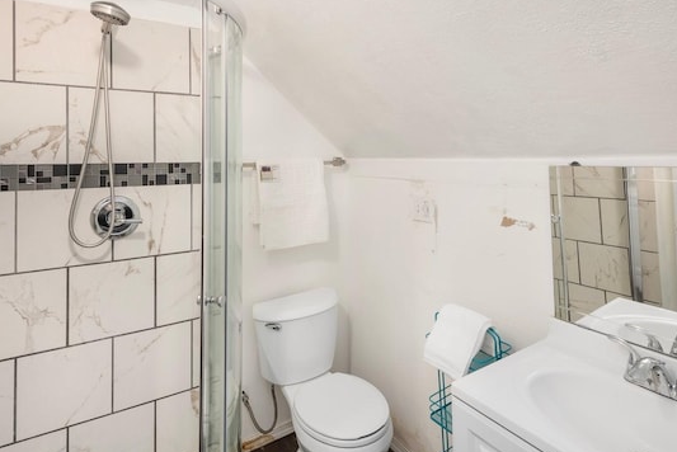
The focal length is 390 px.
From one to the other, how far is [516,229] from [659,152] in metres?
0.46

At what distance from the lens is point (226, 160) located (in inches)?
47.6

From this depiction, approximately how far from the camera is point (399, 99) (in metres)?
1.46

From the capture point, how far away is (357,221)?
2146mm

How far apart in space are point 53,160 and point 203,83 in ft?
2.11

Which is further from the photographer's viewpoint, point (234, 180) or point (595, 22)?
point (234, 180)

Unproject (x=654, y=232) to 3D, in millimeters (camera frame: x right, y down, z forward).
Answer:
(882, 20, 1072)

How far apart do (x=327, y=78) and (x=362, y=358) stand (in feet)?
4.82

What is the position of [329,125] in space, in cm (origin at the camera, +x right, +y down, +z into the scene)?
(-4, -50, 195)

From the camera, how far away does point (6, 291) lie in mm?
1313

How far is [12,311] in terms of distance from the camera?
132 cm

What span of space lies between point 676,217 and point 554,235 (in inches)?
12.3

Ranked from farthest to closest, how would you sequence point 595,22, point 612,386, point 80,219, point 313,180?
point 313,180
point 80,219
point 612,386
point 595,22

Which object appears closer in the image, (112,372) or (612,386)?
(612,386)

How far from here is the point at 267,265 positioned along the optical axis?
6.37 feet

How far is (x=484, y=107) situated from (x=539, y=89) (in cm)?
19

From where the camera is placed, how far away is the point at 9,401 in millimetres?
1325

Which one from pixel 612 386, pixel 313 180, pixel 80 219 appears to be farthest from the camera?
pixel 313 180

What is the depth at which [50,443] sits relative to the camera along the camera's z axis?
1.39 meters

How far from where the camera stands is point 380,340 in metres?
2.02

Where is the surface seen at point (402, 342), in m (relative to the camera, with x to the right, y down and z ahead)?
(0.31, 0.57, 1.88)

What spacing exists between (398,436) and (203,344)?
1.23 metres

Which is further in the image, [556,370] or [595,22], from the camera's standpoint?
[556,370]
